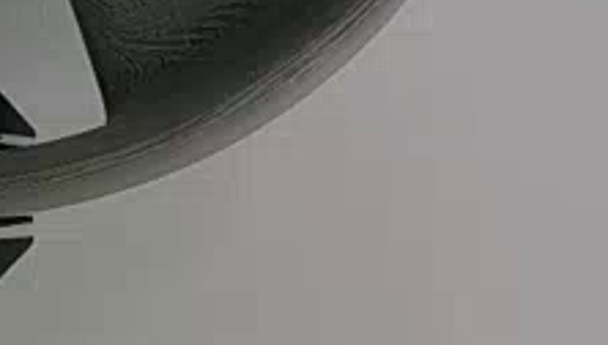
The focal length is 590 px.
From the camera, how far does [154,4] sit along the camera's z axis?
140 mm

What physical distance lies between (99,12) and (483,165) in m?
0.190

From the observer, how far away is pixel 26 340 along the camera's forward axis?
237 mm

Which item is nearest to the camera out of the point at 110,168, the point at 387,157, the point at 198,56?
the point at 110,168

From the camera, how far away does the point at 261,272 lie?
255 millimetres

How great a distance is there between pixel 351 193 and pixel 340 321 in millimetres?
57

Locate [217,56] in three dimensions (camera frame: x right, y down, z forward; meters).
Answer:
(-0.020, -0.027, 0.137)

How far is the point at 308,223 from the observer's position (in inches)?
10.19

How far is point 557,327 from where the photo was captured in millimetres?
278

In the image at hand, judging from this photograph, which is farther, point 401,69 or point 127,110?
point 401,69

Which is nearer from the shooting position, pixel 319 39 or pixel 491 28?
pixel 319 39

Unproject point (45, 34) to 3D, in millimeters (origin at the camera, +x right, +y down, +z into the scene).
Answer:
(-108, -58, 242)

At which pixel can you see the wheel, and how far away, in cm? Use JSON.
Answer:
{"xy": [236, 99], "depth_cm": 12.0}

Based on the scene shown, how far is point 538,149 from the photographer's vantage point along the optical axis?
0.278 m

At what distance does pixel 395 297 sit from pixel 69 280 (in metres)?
0.141

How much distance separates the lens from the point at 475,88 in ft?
0.895

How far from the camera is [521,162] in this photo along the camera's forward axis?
0.276 meters

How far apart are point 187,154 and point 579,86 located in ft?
0.731
